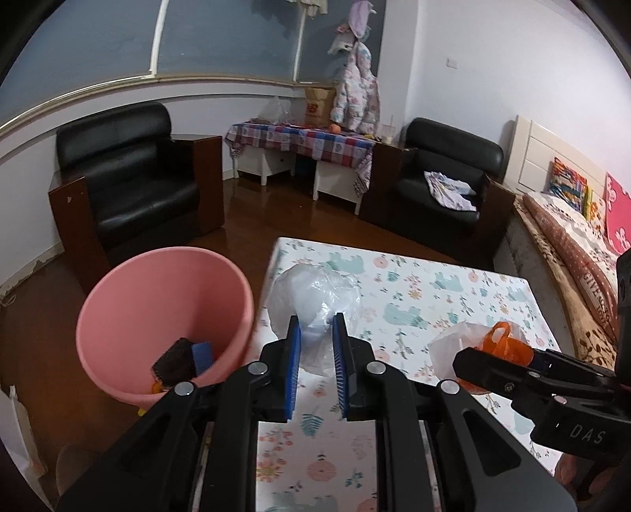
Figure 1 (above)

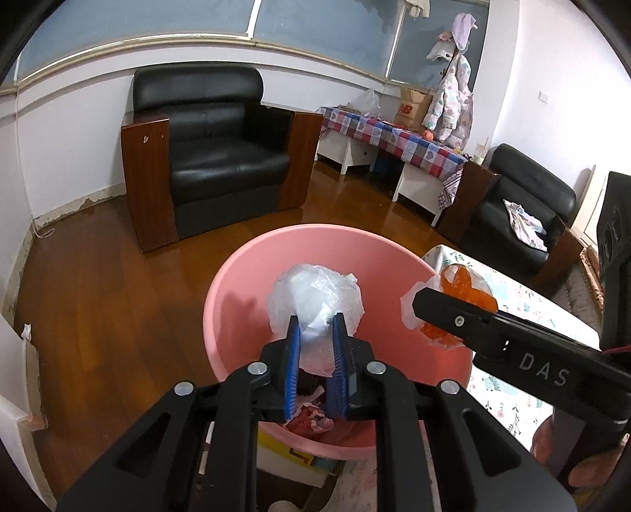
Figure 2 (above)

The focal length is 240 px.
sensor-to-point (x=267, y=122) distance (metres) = 1.1
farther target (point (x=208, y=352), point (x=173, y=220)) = point (x=173, y=220)
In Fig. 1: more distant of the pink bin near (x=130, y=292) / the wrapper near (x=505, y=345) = pink bin
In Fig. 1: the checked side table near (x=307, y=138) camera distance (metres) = 1.6
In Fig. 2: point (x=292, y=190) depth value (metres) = 1.2
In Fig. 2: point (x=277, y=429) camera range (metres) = 0.1
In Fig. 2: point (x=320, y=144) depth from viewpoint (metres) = 2.0
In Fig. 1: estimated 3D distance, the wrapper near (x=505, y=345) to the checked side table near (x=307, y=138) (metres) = 1.7
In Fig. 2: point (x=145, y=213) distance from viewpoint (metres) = 0.8
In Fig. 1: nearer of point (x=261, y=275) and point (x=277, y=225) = point (x=261, y=275)
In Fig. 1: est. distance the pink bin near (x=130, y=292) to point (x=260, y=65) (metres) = 2.3
